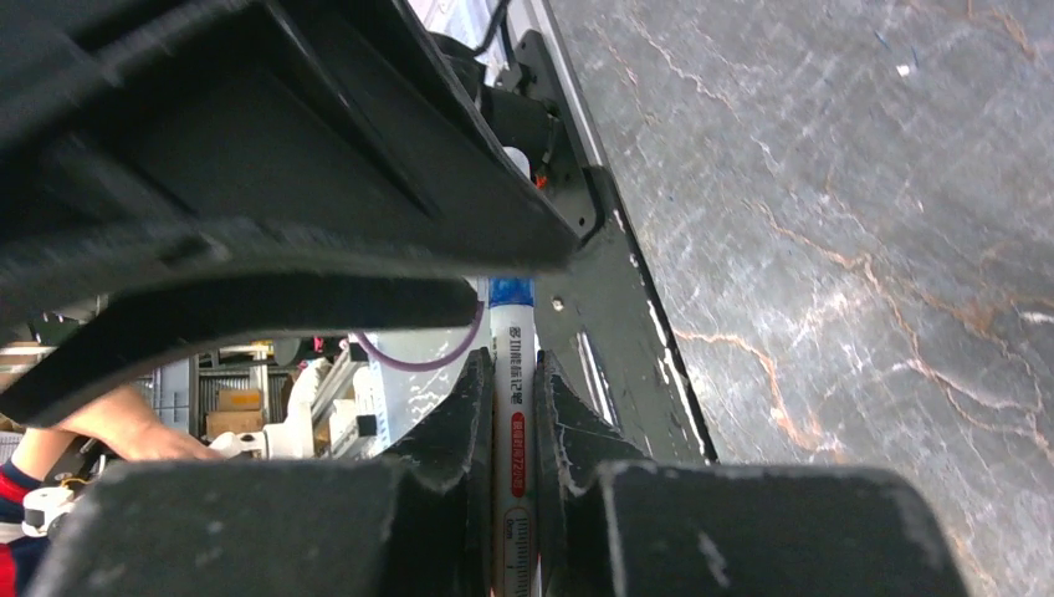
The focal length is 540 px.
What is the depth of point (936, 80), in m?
0.21
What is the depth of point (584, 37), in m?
0.40
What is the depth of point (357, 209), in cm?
10.1
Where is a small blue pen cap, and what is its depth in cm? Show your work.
Location: (510, 295)
Opposite edges: (489, 292), (532, 292)
Size in pixels = 532 - 489 = 43 px
True size: about 1.1 cm
Depth = focal length * true size / size in pixels = 540 * 1.1 / 43 = 13.8 cm
